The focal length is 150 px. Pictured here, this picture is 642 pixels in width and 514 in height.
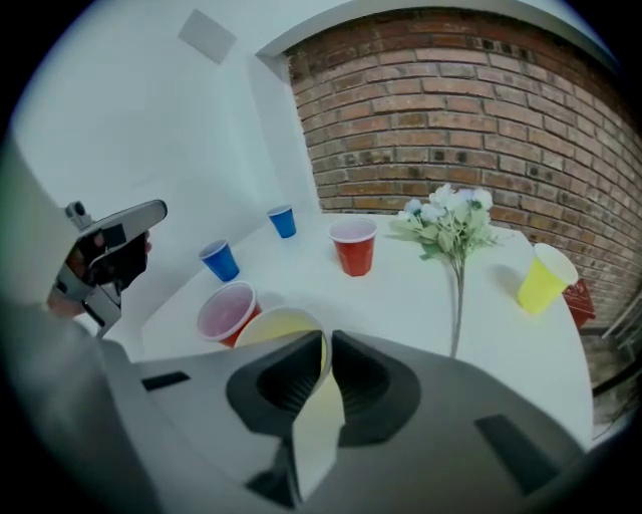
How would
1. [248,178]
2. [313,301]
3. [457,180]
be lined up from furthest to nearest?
[248,178], [457,180], [313,301]

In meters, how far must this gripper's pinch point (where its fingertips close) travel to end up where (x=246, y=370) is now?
0.06

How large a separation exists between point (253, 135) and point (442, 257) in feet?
2.20

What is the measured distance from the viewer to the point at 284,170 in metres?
0.53

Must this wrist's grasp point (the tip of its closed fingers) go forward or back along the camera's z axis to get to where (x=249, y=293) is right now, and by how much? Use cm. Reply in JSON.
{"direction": "forward", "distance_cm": 4.7}

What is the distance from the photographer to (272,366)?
0.188 feet

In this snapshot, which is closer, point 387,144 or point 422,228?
point 422,228

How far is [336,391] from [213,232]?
58.0cm

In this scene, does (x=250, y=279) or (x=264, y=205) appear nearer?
(x=250, y=279)

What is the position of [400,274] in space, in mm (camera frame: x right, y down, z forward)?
(115, 30, 225)

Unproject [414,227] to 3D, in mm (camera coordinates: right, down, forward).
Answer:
(161, -53, 258)

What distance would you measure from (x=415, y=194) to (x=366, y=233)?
0.43 m

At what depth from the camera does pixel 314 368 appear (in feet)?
0.30

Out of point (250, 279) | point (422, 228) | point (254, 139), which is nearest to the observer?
point (422, 228)

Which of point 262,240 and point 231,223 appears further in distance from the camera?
point 231,223

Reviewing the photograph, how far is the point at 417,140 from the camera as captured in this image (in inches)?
15.21

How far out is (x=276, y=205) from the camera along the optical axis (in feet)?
1.91

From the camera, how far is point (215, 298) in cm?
14.9

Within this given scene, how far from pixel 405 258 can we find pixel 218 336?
282mm

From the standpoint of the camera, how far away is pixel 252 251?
38.8cm

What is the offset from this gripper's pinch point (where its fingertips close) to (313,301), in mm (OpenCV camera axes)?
(-15, 15, 111)

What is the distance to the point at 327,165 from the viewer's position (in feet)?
1.93

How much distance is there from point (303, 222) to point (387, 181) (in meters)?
0.35

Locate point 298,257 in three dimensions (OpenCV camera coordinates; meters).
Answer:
(-0.063, 0.004, 0.320)

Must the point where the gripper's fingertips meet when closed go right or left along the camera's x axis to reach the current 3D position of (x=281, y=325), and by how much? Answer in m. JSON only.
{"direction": "left", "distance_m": 0.035}

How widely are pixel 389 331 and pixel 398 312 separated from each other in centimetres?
3.0

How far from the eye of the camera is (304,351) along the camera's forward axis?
8.0 centimetres
